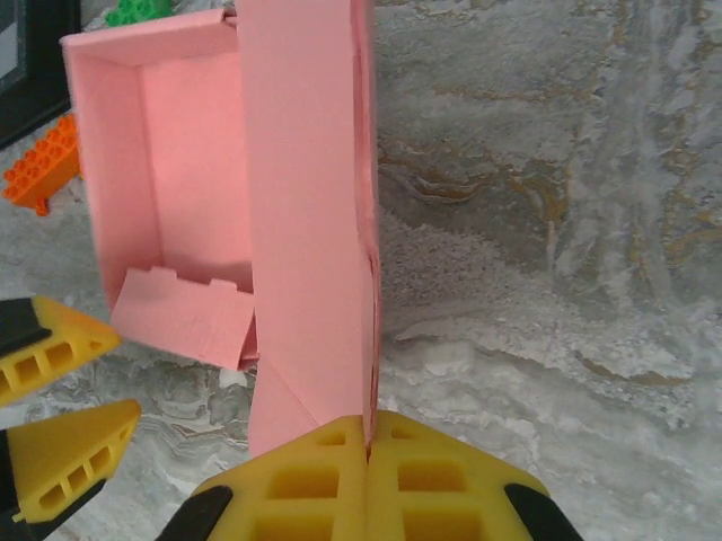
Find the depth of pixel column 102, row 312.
12.9 in
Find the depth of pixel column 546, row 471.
7.2 in
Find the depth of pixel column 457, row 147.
8.5 in
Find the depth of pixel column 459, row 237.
8.3 in
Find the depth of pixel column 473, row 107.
8.4 in
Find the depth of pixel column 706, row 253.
6.5 in
